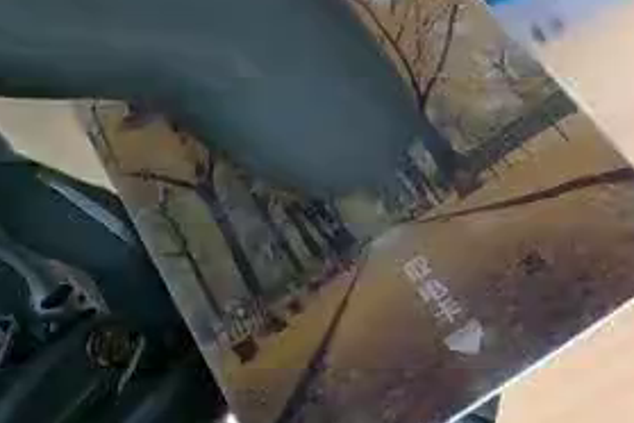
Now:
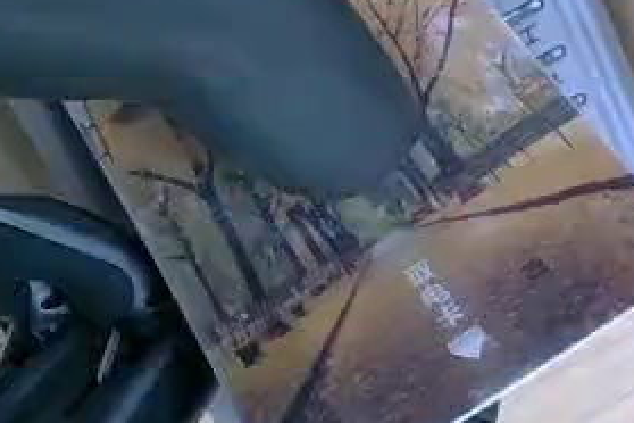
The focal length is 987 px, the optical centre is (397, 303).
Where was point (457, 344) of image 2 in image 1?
moved
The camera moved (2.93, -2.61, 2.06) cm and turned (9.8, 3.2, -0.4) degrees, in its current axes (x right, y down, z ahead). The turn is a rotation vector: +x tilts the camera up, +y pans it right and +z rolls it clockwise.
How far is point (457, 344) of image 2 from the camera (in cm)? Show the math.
In image 1: it moved, so can't triangulate
Estimated depth ≈ 12.7 cm
